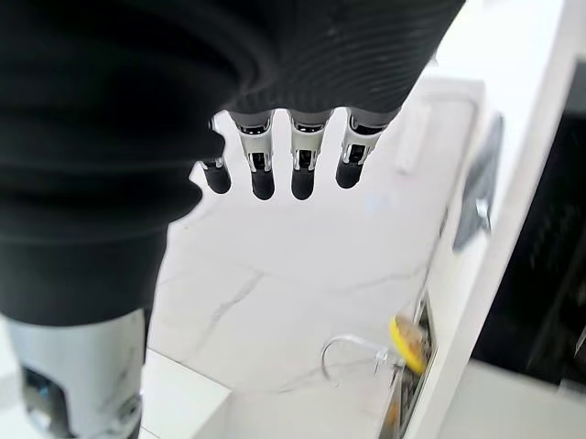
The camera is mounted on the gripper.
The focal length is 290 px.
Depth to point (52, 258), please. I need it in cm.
4.8 cm.
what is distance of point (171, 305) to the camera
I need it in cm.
86.4 cm.
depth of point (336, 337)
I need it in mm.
716 mm.
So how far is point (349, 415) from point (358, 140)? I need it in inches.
30.5 in.
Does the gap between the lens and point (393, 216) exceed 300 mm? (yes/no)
Yes.
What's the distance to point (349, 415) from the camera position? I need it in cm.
71.8 cm.
